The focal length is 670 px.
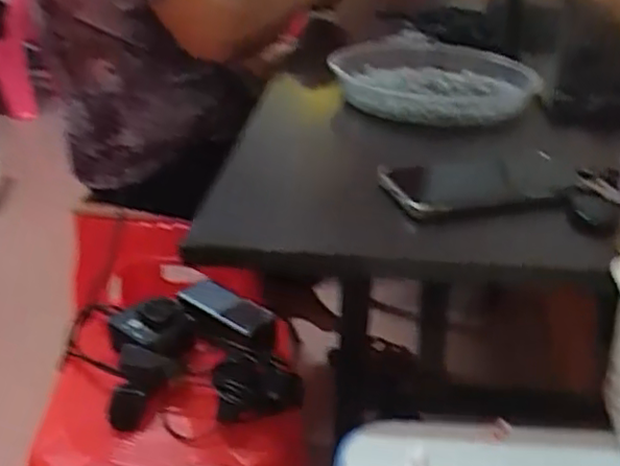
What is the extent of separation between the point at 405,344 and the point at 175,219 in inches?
24.43

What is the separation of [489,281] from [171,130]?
2.480ft

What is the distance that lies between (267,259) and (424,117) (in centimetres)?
32.0

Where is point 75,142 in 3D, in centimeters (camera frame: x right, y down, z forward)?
(-36.6, -13.9, 112.2)

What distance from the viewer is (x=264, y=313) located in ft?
2.774

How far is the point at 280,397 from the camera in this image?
2.270 ft

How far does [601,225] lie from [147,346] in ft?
1.701

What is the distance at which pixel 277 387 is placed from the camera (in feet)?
2.319

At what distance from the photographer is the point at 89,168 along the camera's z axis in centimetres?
112.0

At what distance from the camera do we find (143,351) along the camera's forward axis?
0.768 m

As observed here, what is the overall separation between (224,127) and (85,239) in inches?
12.57

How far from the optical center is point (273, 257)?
0.475m

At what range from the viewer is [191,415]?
2.440 feet

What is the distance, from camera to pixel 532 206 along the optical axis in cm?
54.2

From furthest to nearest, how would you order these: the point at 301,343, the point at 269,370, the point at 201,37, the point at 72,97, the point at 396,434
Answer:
the point at 301,343 > the point at 72,97 > the point at 201,37 > the point at 269,370 > the point at 396,434

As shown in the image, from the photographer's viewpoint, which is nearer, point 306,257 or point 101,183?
point 306,257

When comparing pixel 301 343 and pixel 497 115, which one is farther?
pixel 301 343

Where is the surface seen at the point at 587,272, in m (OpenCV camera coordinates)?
(0.192, 0.027, 0.444)

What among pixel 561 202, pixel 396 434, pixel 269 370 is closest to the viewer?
pixel 396 434

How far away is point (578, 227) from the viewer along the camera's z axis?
1.666 ft

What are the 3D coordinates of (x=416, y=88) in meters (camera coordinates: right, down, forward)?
(0.120, -0.160, 0.749)

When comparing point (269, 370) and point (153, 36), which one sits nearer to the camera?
point (269, 370)

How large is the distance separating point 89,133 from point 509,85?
0.639 m
